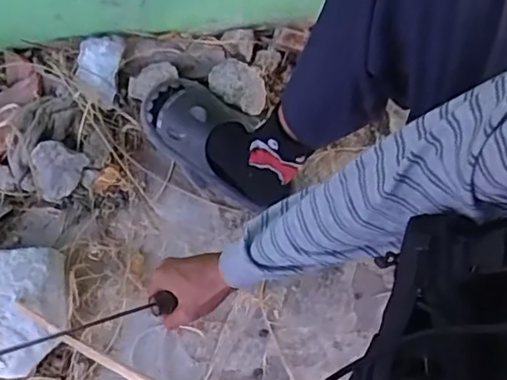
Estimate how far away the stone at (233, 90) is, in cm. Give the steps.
Edges: (209, 71), (266, 105)
True size ≈ 11.2 cm
Size in the image = sqrt((266 - 209)^2 + (105 - 71)^2) = 66 px
Focal length ≈ 580 px
Depth = focal length * true size / size in the image = 580 * 11.2 / 66 = 98.4 cm
